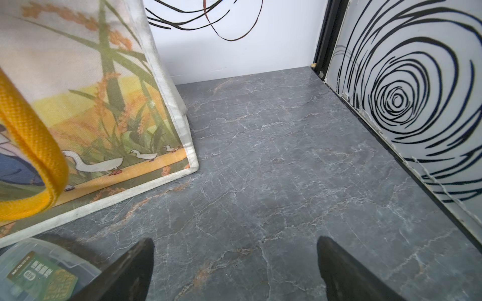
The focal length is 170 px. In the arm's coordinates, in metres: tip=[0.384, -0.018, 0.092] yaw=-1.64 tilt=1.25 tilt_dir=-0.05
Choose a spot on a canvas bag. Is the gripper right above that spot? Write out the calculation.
Canvas bag: pixel (81, 65)
Going straight down, the gripper lands at: (241, 278)
Gap right in the picture: about -0.122 m
Gap up in the picture: about 0.105 m
Picture right, in the arm's axes = (cos(yaw), sin(yaw)) = (cos(-1.64), sin(-1.64)) = (-0.069, -0.998)
Picture up, in the arm's axes = (-sin(yaw), cos(yaw)) = (0.998, -0.069)
Move = gap right * picture right + gap up * picture up = -0.122 * (-0.069, -0.998) + 0.105 * (0.998, -0.069) = (0.113, 0.115) m
New position = tip + move = (0.384, -0.018) + (0.113, 0.115) = (0.497, 0.097) m
Length of the move = sqrt(0.113^2 + 0.115^2) = 0.161 m
Lined up (within 0.02 m)? 0.161 >= 0.02, so no
